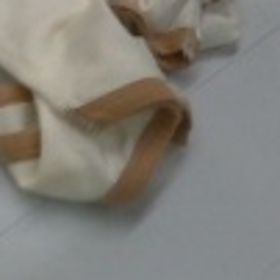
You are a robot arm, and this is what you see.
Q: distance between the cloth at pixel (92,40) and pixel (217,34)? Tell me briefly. Just about 10.0cm.
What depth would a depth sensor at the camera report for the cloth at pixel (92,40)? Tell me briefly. Maybe 26.9cm.
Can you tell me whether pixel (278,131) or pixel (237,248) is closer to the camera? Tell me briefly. Pixel (237,248) is the nearer one.
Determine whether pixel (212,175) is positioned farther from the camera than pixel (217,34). no
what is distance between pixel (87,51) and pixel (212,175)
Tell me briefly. I'd say 8.2cm.
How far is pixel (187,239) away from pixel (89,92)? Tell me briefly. That's roughly 7.5cm.
